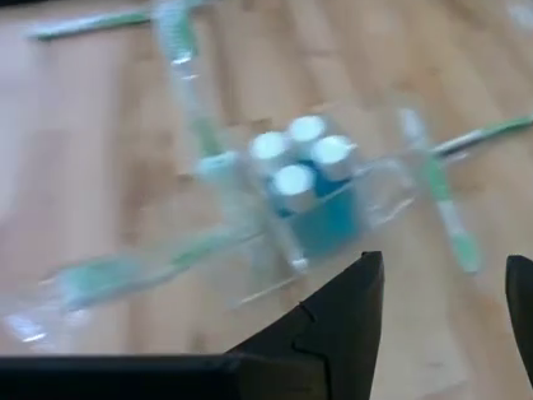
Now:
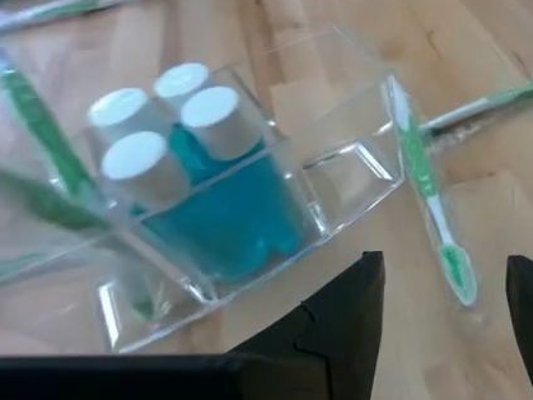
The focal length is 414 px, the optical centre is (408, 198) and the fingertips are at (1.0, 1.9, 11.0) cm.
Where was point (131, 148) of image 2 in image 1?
[289, 177]
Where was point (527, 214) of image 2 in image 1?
[505, 215]
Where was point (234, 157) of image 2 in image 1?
[339, 179]
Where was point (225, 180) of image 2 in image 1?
[333, 194]
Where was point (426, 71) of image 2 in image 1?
[433, 104]
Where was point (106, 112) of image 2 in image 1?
[265, 150]
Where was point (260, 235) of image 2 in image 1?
[340, 227]
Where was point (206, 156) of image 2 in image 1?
[321, 178]
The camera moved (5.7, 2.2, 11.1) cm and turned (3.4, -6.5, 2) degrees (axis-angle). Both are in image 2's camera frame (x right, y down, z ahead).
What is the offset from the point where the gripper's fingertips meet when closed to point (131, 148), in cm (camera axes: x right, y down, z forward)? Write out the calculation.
In image 1: (289, 177)
Lens distortion: small
Corrected for the turn = (289, 177) rotated by (-3.4, 6.5, -2) degrees = (338, 205)
Parallax in x = 338 - 131 = 207 px
Pixels from centre = 338 - 408 = -70 px
Depth = (focal length · move right - pixels from centre · move ahead) / parallax = (414 · 5.7 - (-70) · 11.1) / 207 = (2359.8 - (-777)) / 207 = 3136.8 / 207 = 15.2 cm
Right of the camera = (x - centre x) · depth / focal length = (131 - 408) · 15.2 / 414 = -10.2 cm
Down from the camera = (y - centre y) · depth / focal length = (148 - 198) · 15.2 / 414 = -1.8 cm
From the fingertips = (right, down, depth) - fingertips = (-10.2, -1.8, 15.2) - (1.0, 1.9, 11.0) = (-11.2, -3.7, 4.2) cm
Between the fingers? no
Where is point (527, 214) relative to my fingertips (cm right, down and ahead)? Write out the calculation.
In image 1: (505, 215)
Lens distortion: small
Corrected for the turn = (505, 215) rotated by (-3.4, 6.5, -2) degrees = (558, 236)
Parallax in x = 558 - 527 = 31 px
Pixels from centre = 558 - 408 = 150 px
Depth = (focal length · move right - pixels from centre · move ahead) / parallax = (414 · 5.7 - 150 · 11.1) / 31 = (2359.8 - 1665) / 31 = 694.8 / 31 = 22.4 cm
Right of the camera = (x - centre x) · depth / focal length = (527 - 408) · 22.4 / 414 = 6.4 cm
Down from the camera = (y - centre y) · depth / focal length = (214 - 198) · 22.4 / 414 = 0.9 cm
From the fingertips = (right, down, depth) - fingertips = (6.4, 0.9, 22.4) - (1.0, 1.9, 11.0) = (5.4, -1.0, 11.4) cm
Between the fingers? no
